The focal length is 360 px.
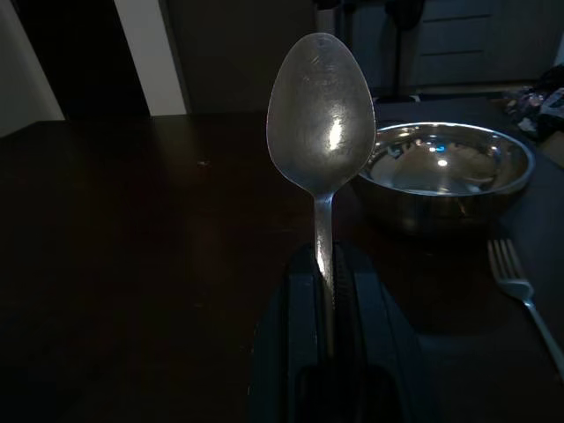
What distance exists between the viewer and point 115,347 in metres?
0.26

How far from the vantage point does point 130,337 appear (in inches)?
10.46

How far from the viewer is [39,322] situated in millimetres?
290

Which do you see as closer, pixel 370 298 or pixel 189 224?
pixel 370 298

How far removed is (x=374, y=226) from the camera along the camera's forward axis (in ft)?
1.13

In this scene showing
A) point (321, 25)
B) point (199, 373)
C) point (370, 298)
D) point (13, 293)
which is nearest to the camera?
point (370, 298)

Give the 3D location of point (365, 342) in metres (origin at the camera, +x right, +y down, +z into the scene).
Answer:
(0.016, 0.026, 0.069)

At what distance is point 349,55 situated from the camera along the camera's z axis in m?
0.13

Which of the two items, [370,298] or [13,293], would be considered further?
[13,293]

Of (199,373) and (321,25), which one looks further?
(321,25)

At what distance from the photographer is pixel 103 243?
376 millimetres

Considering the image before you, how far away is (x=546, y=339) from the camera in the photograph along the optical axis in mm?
226

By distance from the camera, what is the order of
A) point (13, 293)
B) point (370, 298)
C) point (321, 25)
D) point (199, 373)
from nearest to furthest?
1. point (370, 298)
2. point (199, 373)
3. point (13, 293)
4. point (321, 25)

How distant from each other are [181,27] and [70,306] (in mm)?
915

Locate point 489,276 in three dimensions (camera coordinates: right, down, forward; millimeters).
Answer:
(160, 53, 275)

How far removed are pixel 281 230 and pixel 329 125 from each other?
0.25 meters

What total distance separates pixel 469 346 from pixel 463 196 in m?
0.10

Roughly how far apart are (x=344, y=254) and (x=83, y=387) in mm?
231

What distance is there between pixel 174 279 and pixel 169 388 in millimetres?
104

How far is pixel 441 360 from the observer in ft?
0.73

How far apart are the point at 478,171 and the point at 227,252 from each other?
0.810 ft

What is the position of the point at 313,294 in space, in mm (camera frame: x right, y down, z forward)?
(7, 20, 81)

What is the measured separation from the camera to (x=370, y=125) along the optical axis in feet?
0.40
